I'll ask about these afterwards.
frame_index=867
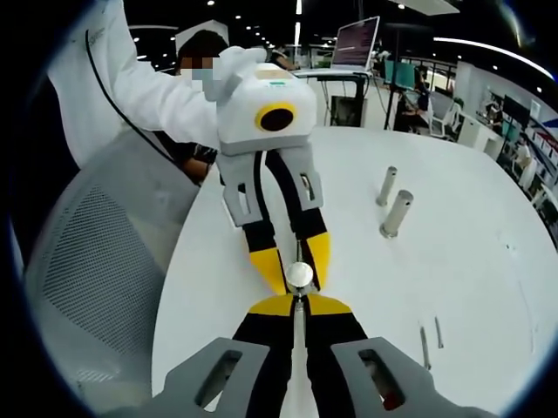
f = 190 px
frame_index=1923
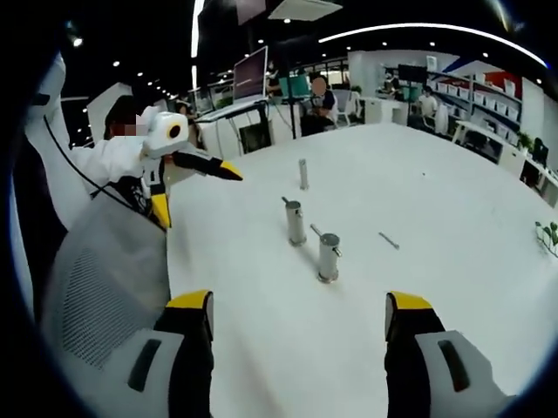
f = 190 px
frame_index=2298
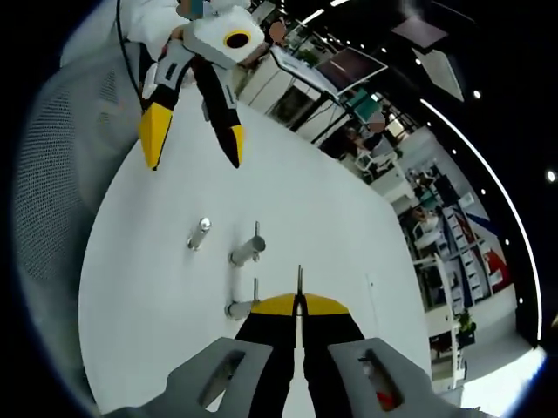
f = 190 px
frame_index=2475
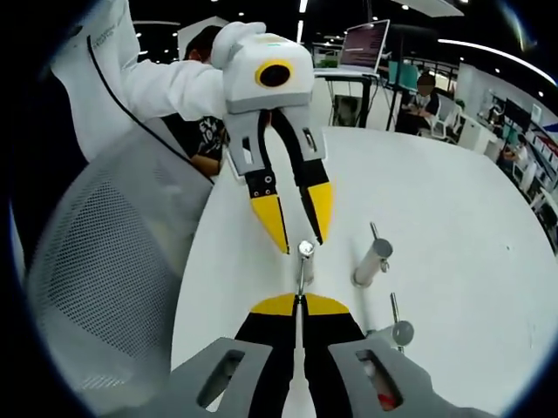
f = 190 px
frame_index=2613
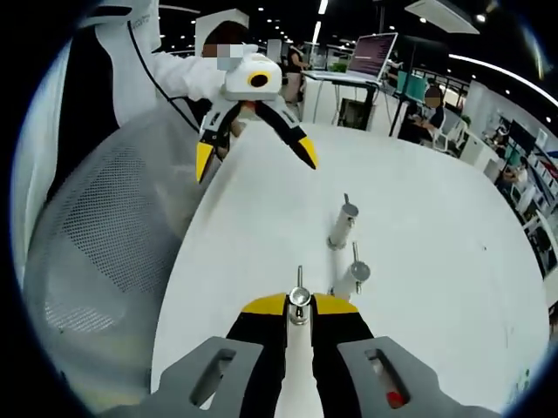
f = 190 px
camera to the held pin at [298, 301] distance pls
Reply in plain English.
From where the picture was taken, the held pin at [298, 301] is about 11.2 cm away.
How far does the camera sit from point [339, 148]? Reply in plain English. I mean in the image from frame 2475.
The distance between the lens and point [339, 148] is 39.7 cm.
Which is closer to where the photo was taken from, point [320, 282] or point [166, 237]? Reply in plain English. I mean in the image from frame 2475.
Measured from the camera, the closer of point [320, 282] and point [166, 237] is point [320, 282].
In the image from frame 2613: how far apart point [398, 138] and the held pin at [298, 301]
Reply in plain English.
The distance separating point [398, 138] and the held pin at [298, 301] is roughly 238.3 cm.
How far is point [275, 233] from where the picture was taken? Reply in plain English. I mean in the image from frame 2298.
Point [275, 233] has a depth from the camera of 31.6 cm.
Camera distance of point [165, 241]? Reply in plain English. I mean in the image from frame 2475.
The distance between the lens and point [165, 241] is 21.2 cm.
